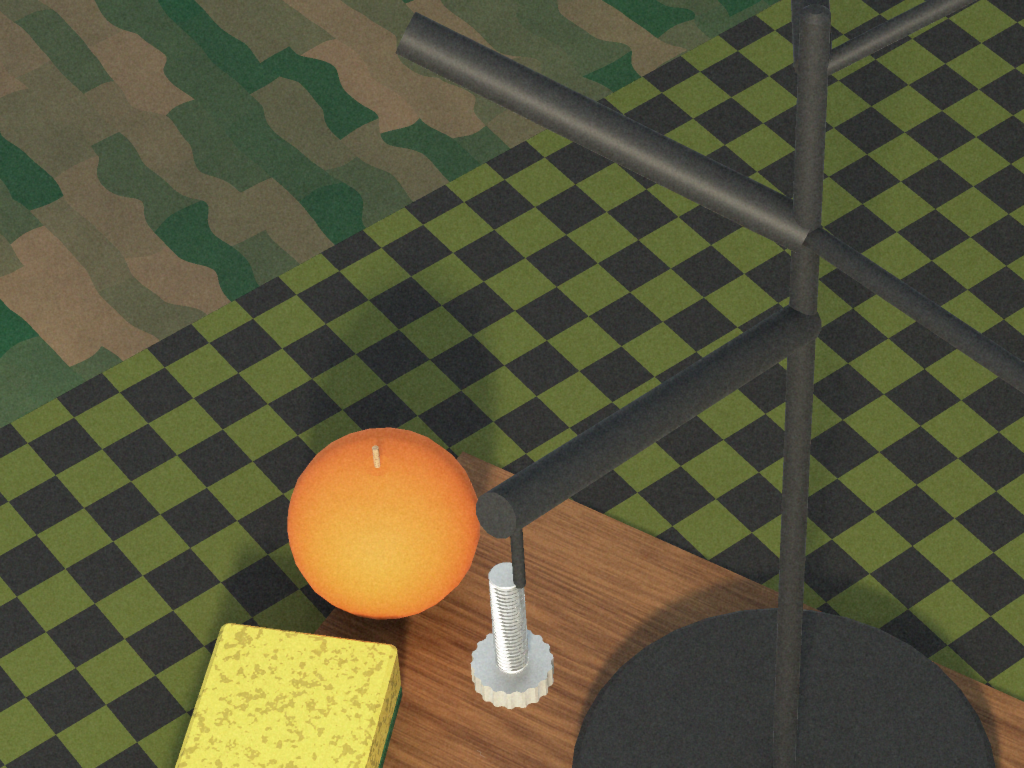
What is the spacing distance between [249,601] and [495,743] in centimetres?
12.2

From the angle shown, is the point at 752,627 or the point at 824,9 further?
the point at 752,627

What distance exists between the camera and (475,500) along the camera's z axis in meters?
1.16

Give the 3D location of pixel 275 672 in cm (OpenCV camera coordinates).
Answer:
(-8.9, 10.8, 112.0)

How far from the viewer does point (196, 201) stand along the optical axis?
230.6 centimetres

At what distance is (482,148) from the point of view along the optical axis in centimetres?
233.2

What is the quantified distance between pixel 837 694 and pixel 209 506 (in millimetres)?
272

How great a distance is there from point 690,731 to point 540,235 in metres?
0.28

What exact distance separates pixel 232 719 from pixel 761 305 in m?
0.32

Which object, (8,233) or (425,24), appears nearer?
(425,24)

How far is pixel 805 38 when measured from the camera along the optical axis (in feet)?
2.73

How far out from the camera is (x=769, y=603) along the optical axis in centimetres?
117.1

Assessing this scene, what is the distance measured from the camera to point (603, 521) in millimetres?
1202

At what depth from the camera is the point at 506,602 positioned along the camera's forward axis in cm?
83.9

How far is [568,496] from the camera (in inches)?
32.32

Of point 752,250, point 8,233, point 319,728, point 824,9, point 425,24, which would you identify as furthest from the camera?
point 8,233

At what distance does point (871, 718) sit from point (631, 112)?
1.187 ft

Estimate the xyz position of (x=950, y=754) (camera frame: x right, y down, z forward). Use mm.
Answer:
(162, 137, 1102)

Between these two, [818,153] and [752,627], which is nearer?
[818,153]

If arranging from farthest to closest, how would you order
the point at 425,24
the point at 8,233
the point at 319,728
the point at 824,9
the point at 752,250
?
1. the point at 8,233
2. the point at 752,250
3. the point at 319,728
4. the point at 425,24
5. the point at 824,9

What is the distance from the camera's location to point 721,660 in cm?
113.6

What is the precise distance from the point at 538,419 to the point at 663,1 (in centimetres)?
124.6

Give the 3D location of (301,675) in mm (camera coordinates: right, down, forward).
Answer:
(-79, 109, 1119)
